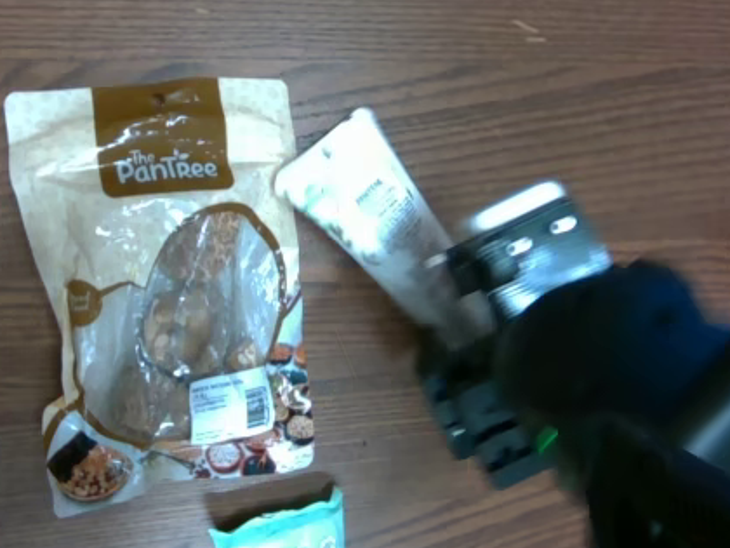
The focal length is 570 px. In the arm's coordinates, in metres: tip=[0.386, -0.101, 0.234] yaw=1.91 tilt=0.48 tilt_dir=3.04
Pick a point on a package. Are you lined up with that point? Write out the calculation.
Package: pixel (146, 162)
Spot straight below the gripper: (195, 299)
Offset right in the picture ≈ -0.026 m
Offset up in the picture ≈ 0.073 m
Picture right, in the arm's axes = (cos(yaw), sin(yaw)) = (cos(1.91), sin(1.91)) = (-0.333, 0.943)
Picture up, in the arm's axes = (-sin(yaw), cos(yaw)) = (-0.943, -0.333)
Move = offset right × picture right + offset up × picture up = -0.026 × (-0.333, 0.943) + 0.073 × (-0.943, -0.333) = (-0.060, -0.049) m
Target = tip + move = (0.386, -0.101) + (-0.060, -0.049) = (0.326, -0.150) m
Length of the move = √((-0.060)² + (-0.049)²) = 0.077 m
Lined up (within 0.02 m)? 0.077 ≥ 0.02, so no
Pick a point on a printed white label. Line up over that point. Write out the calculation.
Printed white label: pixel (232, 397)
Spot straight below the gripper: (195, 299)
Offset right in the picture ≈ 0.020 m
Offset up in the picture ≈ -0.056 m
Picture right, in the arm's axes = (cos(yaw), sin(yaw)) = (cos(1.91), sin(1.91)) = (-0.333, 0.943)
Picture up, in the arm's axes = (-sin(yaw), cos(yaw)) = (-0.943, -0.333)
Move = offset right × picture right + offset up × picture up = 0.020 × (-0.333, 0.943) + (-0.056) × (-0.943, -0.333) = (0.046, 0.038) m
Target = tip + move = (0.386, -0.101) + (0.046, 0.038) = (0.432, -0.063) m
Length of the move = √(0.046² + 0.038²) = 0.060 m
Already lined up (within 0.02 m)? 0.060 ≥ 0.02, so no
